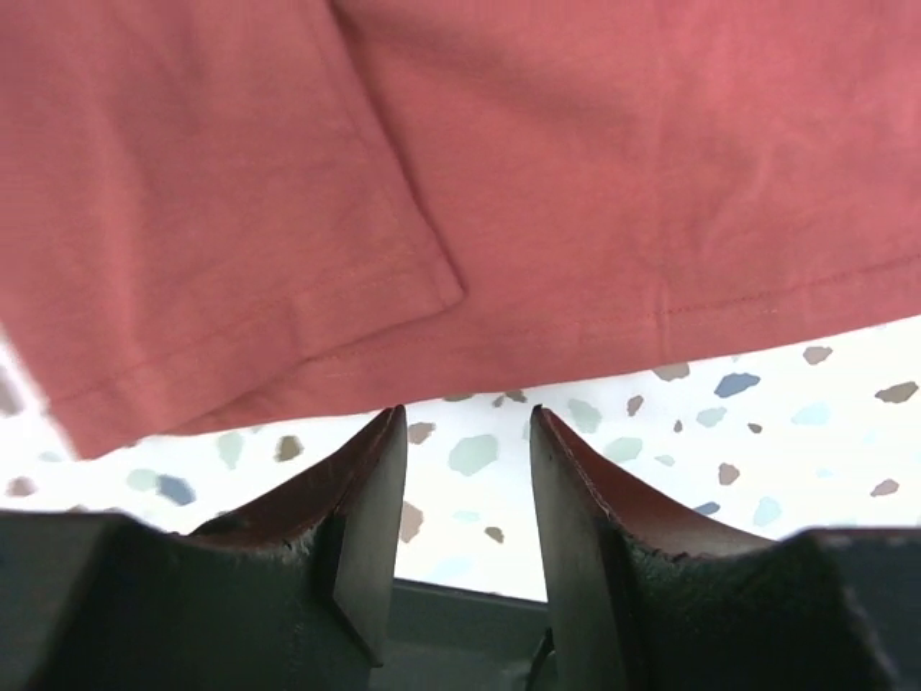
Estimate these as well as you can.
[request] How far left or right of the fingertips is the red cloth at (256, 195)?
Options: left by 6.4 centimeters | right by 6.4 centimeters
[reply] left by 6.4 centimeters
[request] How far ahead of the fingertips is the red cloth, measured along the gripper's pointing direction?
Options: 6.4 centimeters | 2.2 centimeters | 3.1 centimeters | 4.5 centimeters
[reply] 6.4 centimeters
